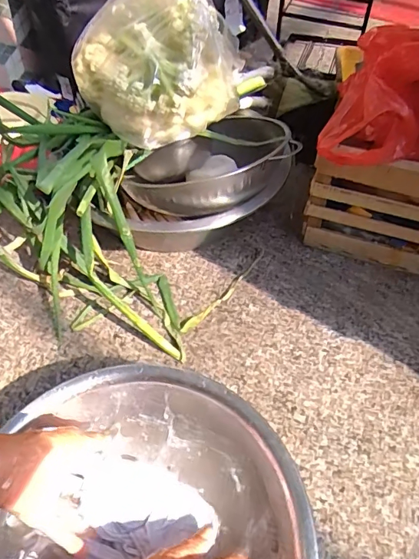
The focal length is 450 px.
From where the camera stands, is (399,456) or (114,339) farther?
(114,339)

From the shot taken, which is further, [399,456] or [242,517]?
[399,456]

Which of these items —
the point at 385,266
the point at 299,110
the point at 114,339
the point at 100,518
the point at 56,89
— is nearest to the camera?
the point at 100,518

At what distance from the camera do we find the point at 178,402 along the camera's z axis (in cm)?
55.4

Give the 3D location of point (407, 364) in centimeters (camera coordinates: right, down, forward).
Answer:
(28.7, 12.3, 66.6)

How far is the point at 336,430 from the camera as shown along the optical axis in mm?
603

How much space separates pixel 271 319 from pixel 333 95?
503 millimetres

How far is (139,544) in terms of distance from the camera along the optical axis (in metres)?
0.49

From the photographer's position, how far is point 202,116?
0.69 metres

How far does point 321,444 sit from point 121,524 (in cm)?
26.5

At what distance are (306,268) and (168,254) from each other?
248mm

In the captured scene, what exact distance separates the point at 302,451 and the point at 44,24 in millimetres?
1172

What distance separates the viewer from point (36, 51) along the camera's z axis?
1186 millimetres

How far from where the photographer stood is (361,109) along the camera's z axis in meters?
0.64

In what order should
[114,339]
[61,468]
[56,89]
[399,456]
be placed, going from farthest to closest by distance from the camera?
[56,89] → [114,339] → [399,456] → [61,468]

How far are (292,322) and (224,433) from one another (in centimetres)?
23.5

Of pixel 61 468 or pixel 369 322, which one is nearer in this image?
pixel 61 468

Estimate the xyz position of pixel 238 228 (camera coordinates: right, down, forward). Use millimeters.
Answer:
(55, -99, 869)

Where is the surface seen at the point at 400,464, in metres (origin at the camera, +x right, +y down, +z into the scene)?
(0.237, 0.229, 0.575)

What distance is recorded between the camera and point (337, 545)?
1.691 ft

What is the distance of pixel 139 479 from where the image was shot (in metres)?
0.53

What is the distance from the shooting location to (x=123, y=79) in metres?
0.65

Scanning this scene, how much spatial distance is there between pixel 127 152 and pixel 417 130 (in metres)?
0.43
